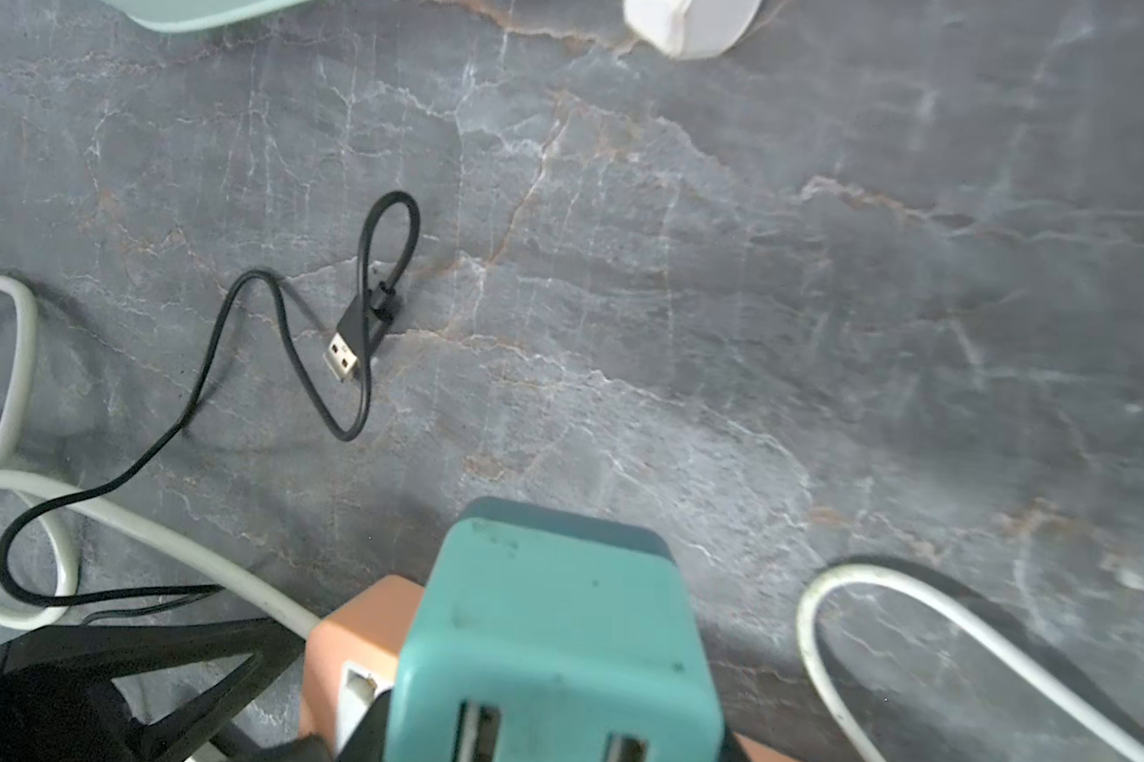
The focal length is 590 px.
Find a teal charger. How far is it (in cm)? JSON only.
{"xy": [553, 709], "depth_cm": 6.7}
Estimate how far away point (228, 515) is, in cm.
22.4
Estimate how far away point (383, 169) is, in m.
0.184
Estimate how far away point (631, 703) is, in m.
0.067
